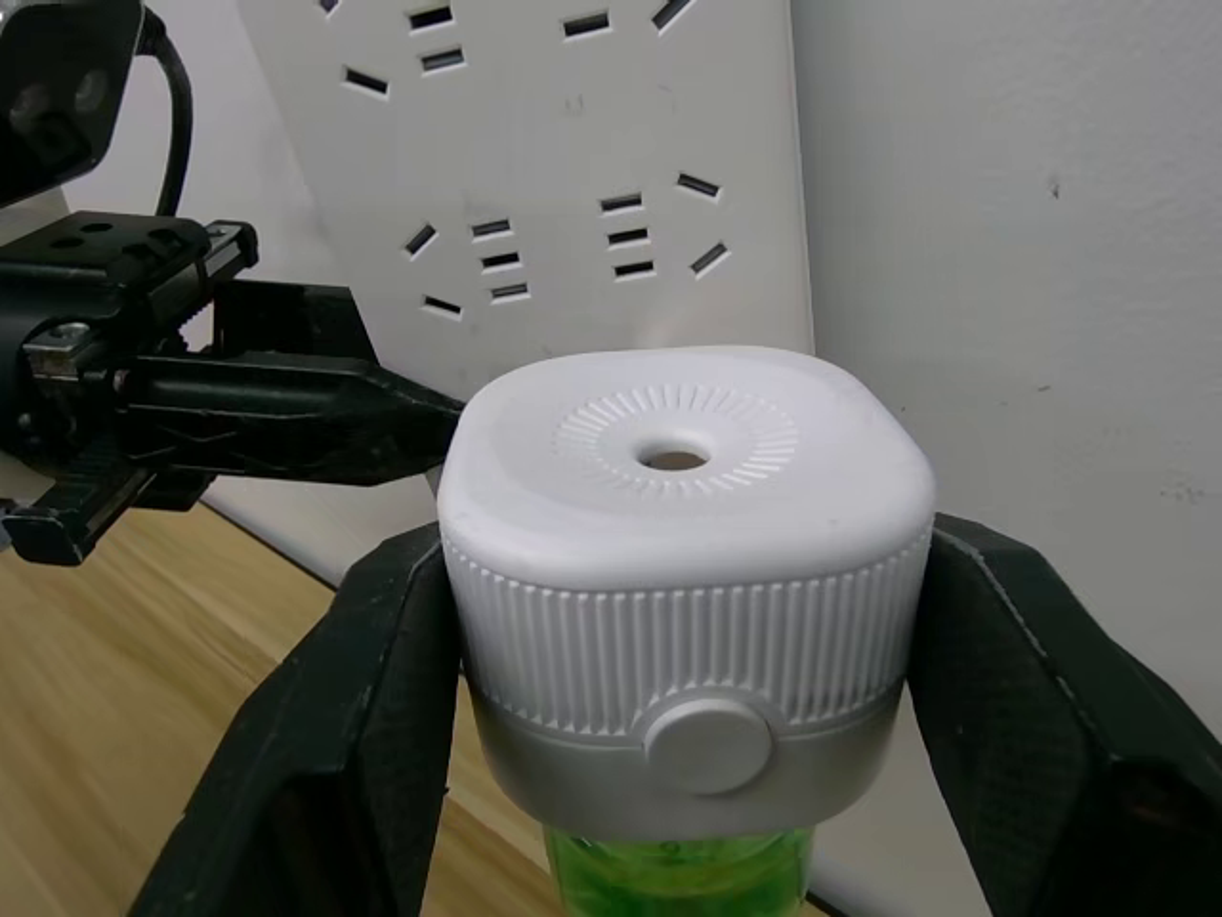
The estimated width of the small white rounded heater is 49 millimeters.
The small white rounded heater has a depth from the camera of 70 millimeters.
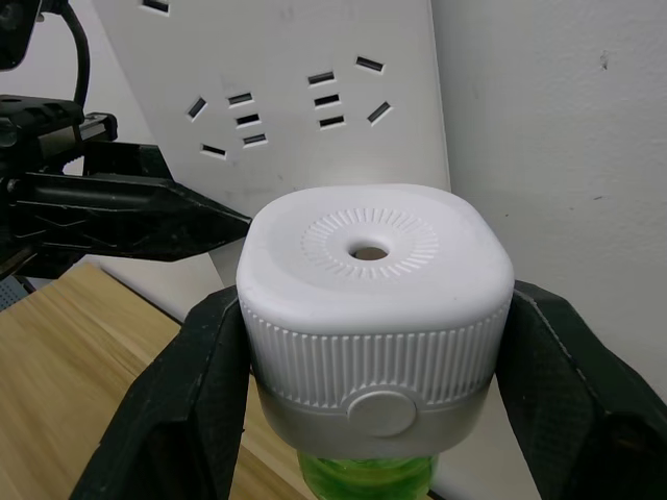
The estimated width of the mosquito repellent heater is 49 millimeters.
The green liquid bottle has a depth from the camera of 95 millimeters.
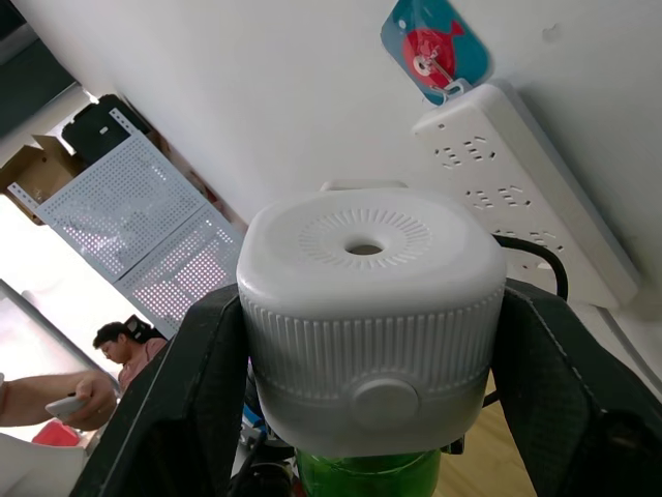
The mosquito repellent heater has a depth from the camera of 71 millimeters.
